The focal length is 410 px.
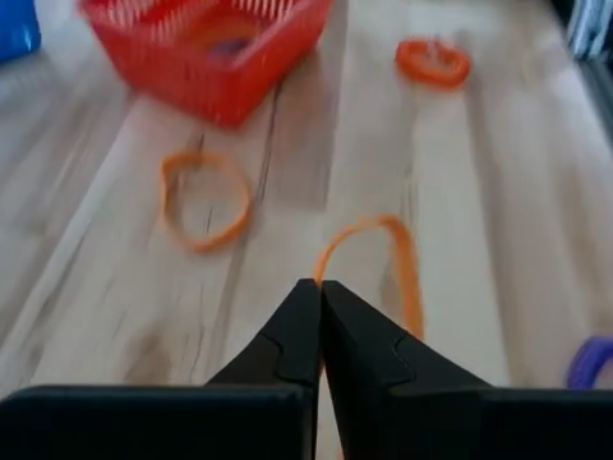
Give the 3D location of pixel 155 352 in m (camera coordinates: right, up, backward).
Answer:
(-0.066, -0.053, -0.174)

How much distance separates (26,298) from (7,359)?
0.03m

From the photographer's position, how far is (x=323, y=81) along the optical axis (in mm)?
296

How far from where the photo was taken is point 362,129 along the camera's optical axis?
0.885ft

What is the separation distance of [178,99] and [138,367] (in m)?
0.16

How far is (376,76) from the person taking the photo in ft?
1.00

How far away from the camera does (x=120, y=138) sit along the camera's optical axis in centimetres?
24.5

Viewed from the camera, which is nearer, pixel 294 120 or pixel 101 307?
pixel 101 307

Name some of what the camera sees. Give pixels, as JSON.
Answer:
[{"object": "orange band", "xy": [383, 261]}]

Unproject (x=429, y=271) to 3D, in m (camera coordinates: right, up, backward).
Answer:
(0.062, -0.021, -0.213)

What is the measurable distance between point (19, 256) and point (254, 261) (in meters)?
0.12

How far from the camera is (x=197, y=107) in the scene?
0.815ft

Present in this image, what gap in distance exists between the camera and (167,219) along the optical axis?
0.21 metres

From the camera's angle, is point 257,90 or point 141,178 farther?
point 257,90

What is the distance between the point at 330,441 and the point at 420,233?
0.12 meters

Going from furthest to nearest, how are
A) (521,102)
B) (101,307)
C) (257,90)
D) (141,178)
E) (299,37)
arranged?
(521,102)
(299,37)
(257,90)
(141,178)
(101,307)

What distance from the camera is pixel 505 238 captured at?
230 mm

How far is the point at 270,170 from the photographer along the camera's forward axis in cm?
24.2
